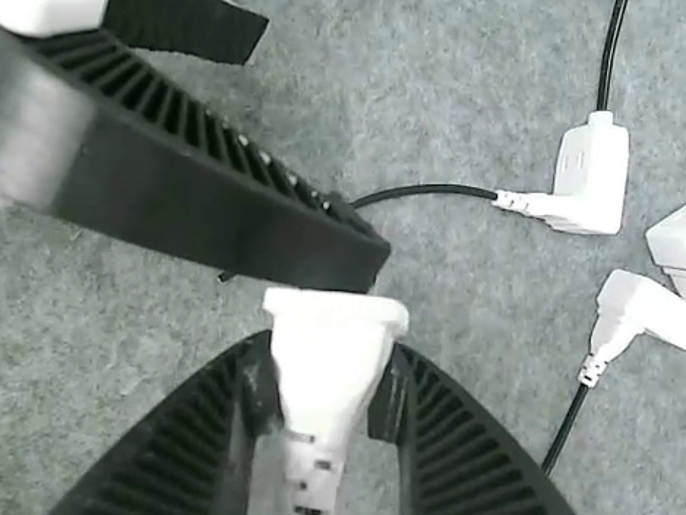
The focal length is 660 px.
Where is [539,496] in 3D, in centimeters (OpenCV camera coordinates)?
(2.6, 3.2, 8.7)

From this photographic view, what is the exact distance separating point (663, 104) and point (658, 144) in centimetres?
2.1

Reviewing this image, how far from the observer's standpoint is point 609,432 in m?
0.345

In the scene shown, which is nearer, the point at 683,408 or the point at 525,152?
the point at 525,152

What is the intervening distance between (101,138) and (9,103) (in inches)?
0.43

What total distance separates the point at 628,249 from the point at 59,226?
27.1cm

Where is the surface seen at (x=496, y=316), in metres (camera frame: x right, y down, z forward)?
(0.075, 0.029, 0.317)

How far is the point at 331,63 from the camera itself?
0.281 m

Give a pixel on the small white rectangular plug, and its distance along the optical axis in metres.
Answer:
[329,389], 0.110 metres

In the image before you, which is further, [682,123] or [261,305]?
[682,123]

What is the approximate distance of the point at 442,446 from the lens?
0.100 metres

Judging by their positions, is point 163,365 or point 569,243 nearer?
point 163,365

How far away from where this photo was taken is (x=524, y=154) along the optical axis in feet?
1.037

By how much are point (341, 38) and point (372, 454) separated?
18.5 cm

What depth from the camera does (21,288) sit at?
0.251m

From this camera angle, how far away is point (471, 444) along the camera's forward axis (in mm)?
99

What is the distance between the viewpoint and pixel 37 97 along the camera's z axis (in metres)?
0.081

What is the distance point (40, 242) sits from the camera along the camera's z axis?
9.90 inches
